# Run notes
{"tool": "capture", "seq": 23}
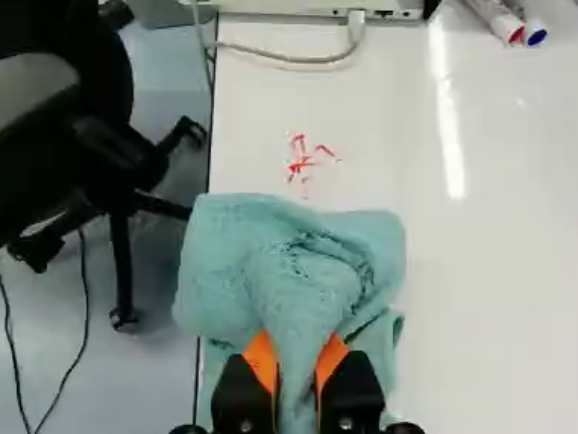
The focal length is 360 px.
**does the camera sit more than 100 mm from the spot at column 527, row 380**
Yep

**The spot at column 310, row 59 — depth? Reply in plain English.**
The spot at column 310, row 59 is at a depth of 336 mm.

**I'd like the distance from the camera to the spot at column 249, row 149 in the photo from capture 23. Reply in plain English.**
The image puts the spot at column 249, row 149 in the photo from capture 23 at a depth of 300 mm.

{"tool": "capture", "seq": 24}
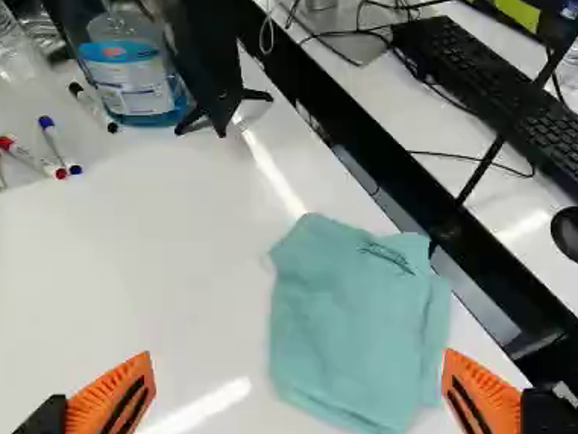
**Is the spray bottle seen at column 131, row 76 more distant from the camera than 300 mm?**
Yep

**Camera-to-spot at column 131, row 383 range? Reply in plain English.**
The spot at column 131, row 383 appears at a camera distance of 147 mm.

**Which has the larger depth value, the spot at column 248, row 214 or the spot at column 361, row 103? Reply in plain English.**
Comparing the spot at column 248, row 214 with the spot at column 361, row 103, the object at greater depth is the spot at column 361, row 103.

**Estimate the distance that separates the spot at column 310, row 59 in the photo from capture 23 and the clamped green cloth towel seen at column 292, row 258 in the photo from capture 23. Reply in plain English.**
The real-world distance between the spot at column 310, row 59 in the photo from capture 23 and the clamped green cloth towel seen at column 292, row 258 in the photo from capture 23 is approximately 229 mm.

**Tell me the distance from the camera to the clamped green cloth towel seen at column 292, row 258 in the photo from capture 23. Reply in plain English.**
The camera is separated from the clamped green cloth towel seen at column 292, row 258 in the photo from capture 23 by 164 mm.

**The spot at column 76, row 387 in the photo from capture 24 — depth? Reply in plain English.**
The range from the camera to the spot at column 76, row 387 in the photo from capture 24 is 339 mm.

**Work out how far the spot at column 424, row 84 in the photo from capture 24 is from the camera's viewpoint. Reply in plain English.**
The range from the camera to the spot at column 424, row 84 in the photo from capture 24 is 599 mm.

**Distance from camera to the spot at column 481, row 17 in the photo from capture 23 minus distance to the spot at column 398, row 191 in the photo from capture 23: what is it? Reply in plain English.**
The difference in camera distance, the spot at column 481, row 17 in the photo from capture 23 minus the spot at column 398, row 191 in the photo from capture 23, is 84 mm.

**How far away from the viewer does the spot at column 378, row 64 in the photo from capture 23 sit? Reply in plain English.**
The spot at column 378, row 64 in the photo from capture 23 appears at a camera distance of 341 mm.

